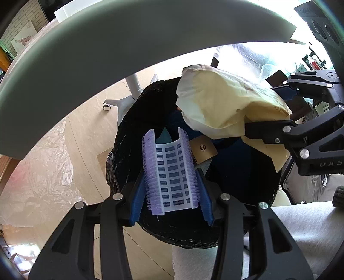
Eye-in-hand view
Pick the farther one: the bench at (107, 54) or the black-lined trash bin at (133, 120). the black-lined trash bin
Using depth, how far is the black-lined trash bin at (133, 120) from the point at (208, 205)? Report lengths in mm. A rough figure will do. about 148 mm
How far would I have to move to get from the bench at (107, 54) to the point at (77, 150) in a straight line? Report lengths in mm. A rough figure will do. about 1099 mm
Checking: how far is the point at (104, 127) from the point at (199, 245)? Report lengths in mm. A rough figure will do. about 992 mm
